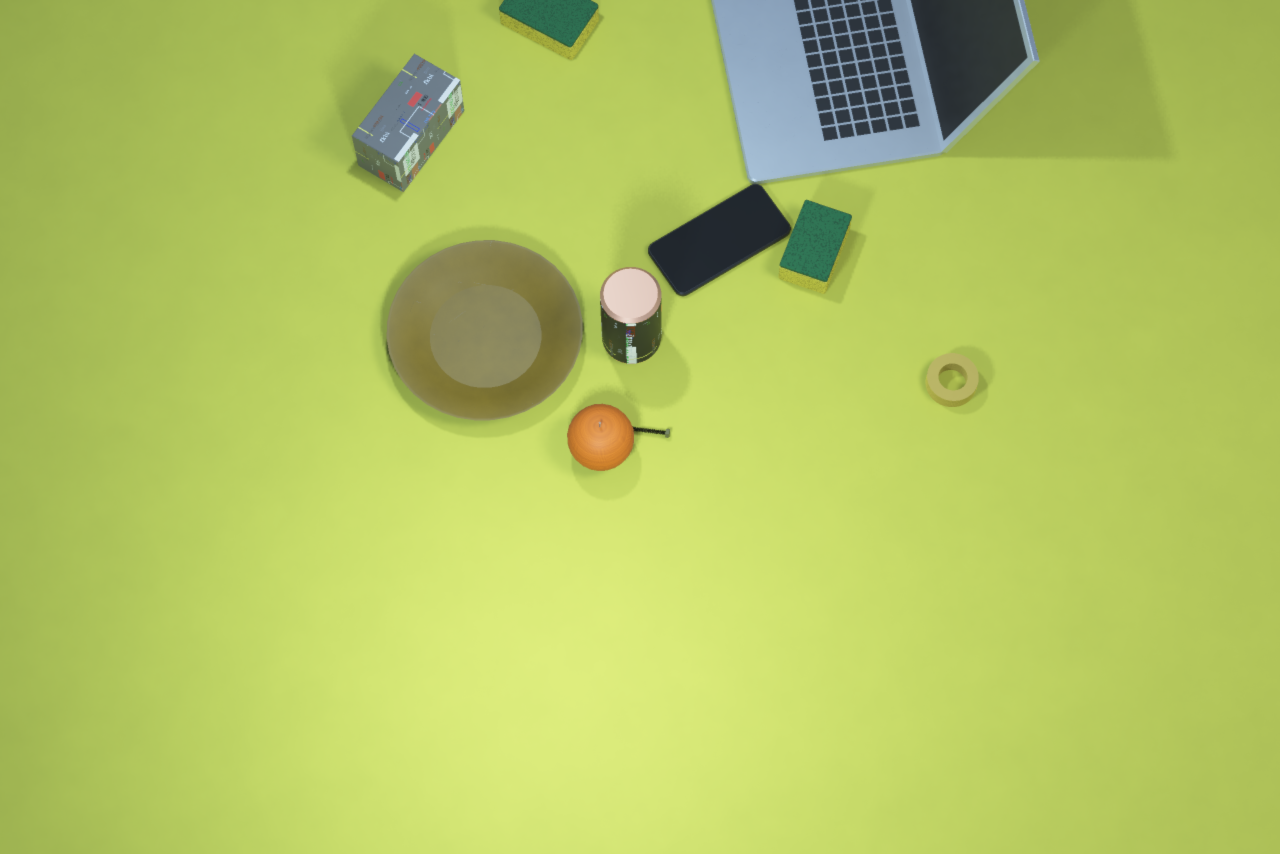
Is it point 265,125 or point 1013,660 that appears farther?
point 265,125

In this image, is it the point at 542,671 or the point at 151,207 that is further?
the point at 151,207

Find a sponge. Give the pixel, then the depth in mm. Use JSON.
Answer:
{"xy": [815, 246], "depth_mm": 3033}

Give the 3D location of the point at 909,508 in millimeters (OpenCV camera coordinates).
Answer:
(292, 88, 2963)

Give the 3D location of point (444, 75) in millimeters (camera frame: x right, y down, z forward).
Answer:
(-220, -395, 3071)

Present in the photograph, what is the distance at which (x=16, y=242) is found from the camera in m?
3.08

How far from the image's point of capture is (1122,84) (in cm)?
314.7

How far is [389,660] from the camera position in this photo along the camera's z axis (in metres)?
2.90

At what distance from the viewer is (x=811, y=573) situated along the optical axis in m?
2.94

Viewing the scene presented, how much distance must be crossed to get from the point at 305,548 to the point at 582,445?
32.0 centimetres

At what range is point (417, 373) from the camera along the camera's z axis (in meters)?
3.01

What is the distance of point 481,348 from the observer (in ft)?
9.94

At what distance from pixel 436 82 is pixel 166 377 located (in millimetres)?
447

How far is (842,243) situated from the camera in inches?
119.88

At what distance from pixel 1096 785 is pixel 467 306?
862 millimetres

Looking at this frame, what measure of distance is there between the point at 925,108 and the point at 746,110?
0.20m

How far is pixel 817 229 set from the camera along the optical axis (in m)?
3.04

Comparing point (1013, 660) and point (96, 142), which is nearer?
point (1013, 660)
